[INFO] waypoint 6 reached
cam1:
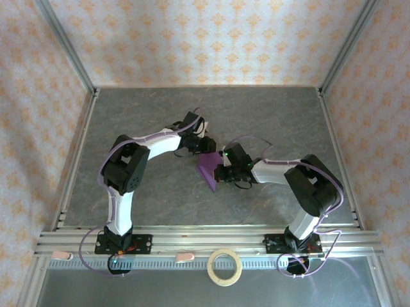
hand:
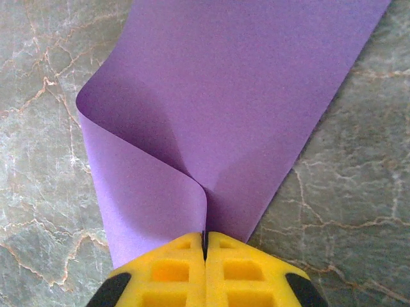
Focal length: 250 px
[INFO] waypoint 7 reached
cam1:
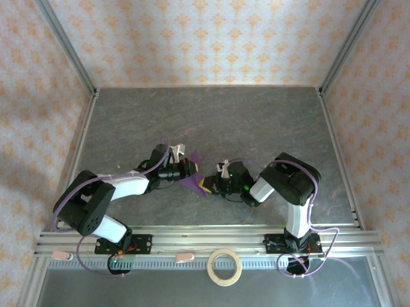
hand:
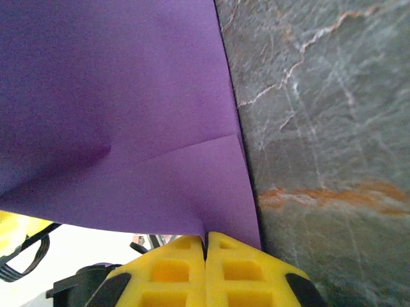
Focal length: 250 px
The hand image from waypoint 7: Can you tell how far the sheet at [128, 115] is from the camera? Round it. The range from the camera to the sheet at [128, 115] is 9 cm.
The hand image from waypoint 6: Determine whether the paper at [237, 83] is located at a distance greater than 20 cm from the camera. no
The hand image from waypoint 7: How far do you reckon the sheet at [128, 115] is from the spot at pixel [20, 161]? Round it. The segment joining the sheet at [128, 115] and the spot at pixel [20, 161] has a length of 4 cm.
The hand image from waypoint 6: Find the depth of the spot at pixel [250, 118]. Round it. The depth at the spot at pixel [250, 118] is 8 cm.
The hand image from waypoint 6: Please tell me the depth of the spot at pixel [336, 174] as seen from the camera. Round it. The distance from the camera to the spot at pixel [336, 174] is 7 cm.
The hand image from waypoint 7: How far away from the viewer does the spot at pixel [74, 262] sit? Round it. Relative to the camera, the spot at pixel [74, 262] sits at a depth of 62 cm.
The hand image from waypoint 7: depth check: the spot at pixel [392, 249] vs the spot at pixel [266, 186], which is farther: Between the spot at pixel [392, 249] and the spot at pixel [266, 186], the more distant from the lens is the spot at pixel [266, 186].
